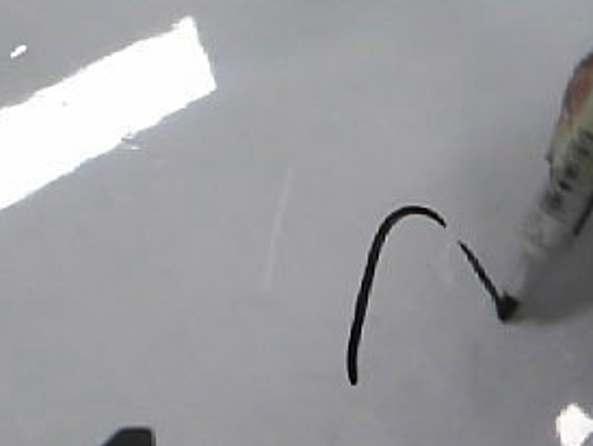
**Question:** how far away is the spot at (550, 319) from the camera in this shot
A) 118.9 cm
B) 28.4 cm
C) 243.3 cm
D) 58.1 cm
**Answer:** B

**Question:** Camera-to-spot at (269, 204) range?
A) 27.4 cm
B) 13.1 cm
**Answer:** A

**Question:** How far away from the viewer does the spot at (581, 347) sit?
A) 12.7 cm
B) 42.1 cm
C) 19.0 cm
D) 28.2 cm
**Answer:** D

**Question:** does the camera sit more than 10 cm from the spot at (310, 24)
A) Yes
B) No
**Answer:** A

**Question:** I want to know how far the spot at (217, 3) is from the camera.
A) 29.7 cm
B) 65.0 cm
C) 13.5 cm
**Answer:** A

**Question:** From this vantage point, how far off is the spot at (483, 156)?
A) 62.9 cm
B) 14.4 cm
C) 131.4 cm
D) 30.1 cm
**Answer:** D

